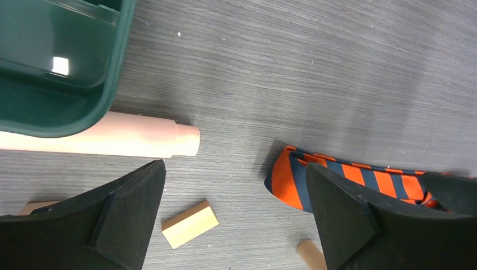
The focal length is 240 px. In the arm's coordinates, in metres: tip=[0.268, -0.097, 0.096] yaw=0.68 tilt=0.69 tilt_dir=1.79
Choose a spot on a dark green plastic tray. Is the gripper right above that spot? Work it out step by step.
Dark green plastic tray: at (63, 36)
Spot straight below the gripper: (203, 133)
Gap right in the picture ≈ -0.097 m
Gap up in the picture ≈ 0.079 m
Picture right, in the arm's axes = (cos(yaw), sin(yaw)) = (cos(0.68), sin(0.68)) = (0.778, 0.629)
Picture up, in the arm's axes = (-sin(yaw), cos(yaw)) = (-0.629, 0.778)
Move = gap right × picture right + gap up × picture up = -0.097 × (0.778, 0.629) + 0.079 × (-0.629, 0.778) = (-0.125, 0.000) m
Goal = tip + move = (0.268, -0.097) + (-0.125, 0.000) = (0.143, -0.097) m
Distance to move = √((-0.125)² + 0.000²) = 0.125 m
Lined up (within 0.02 m)? 0.125 ≥ 0.02, so no
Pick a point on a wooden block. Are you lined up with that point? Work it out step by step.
Wooden block: at (186, 226)
Spot straight below the gripper: (203, 133)
Gap right in the picture ≈ -0.021 m
Gap up in the picture ≈ -0.088 m
Picture right, in the arm's axes = (cos(yaw), sin(yaw)) = (cos(0.68), sin(0.68)) = (0.778, 0.629)
Picture up, in the arm's axes = (-sin(yaw), cos(yaw)) = (-0.629, 0.778)
Move = gap right × picture right + gap up × picture up = -0.021 × (0.778, 0.629) + (-0.088) × (-0.629, 0.778) = (0.039, -0.082) m
Goal = tip + move = (0.268, -0.097) + (0.039, -0.082) = (0.307, -0.179) m
Distance to move = √(0.039² + (-0.082)²) = 0.091 m
Lined up (within 0.02 m)? 0.091 ≥ 0.02, so no
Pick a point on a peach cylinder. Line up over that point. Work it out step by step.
Peach cylinder: at (131, 135)
Spot straight below the gripper: (203, 133)
Gap right in the picture ≈ -0.059 m
Gap up in the picture ≈ 0.010 m
Picture right, in the arm's axes = (cos(yaw), sin(yaw)) = (cos(0.68), sin(0.68)) = (0.778, 0.629)
Picture up, in the arm's axes = (-sin(yaw), cos(yaw)) = (-0.629, 0.778)
Move = gap right × picture right + gap up × picture up = -0.059 × (0.778, 0.629) + 0.010 × (-0.629, 0.778) = (-0.052, -0.029) m
Goal = tip + move = (0.268, -0.097) + (-0.052, -0.029) = (0.216, -0.126) m
Distance to move = √((-0.052)² + (-0.029)²) = 0.060 m
Already lined up (within 0.02 m)? 0.060 ≥ 0.02, so no
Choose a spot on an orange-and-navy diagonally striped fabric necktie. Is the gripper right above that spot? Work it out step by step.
Orange-and-navy diagonally striped fabric necktie: at (391, 181)
Spot straight below the gripper: (203, 133)
Gap right in the picture ≈ 0.246 m
Gap up in the picture ≈ -0.084 m
Picture right, in the arm's axes = (cos(yaw), sin(yaw)) = (cos(0.68), sin(0.68)) = (0.778, 0.629)
Picture up, in the arm's axes = (-sin(yaw), cos(yaw)) = (-0.629, 0.778)
Move = gap right × picture right + gap up × picture up = 0.246 × (0.778, 0.629) + (-0.084) × (-0.629, 0.778) = (0.244, 0.089) m
Goal = tip + move = (0.268, -0.097) + (0.244, 0.089) = (0.512, -0.008) m
Distance to move = √(0.244² + 0.089²) = 0.260 m
Lined up (within 0.02 m)? 0.260 ≥ 0.02, so no
